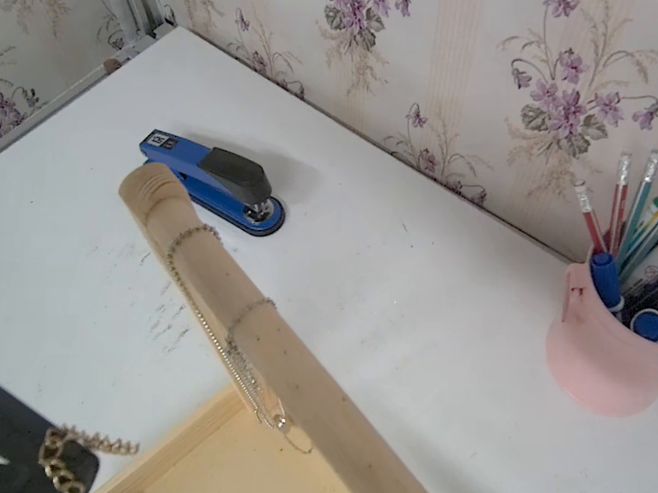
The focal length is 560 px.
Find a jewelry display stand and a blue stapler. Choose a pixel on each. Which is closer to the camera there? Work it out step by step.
Jewelry display stand: at (277, 458), depth ≈ 40.9 cm
Blue stapler: at (227, 184), depth ≈ 48.3 cm
Depths: 40.9 < 48.3
Closer: jewelry display stand
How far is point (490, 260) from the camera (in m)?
0.501
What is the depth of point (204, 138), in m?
0.579
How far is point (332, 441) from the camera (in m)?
0.174
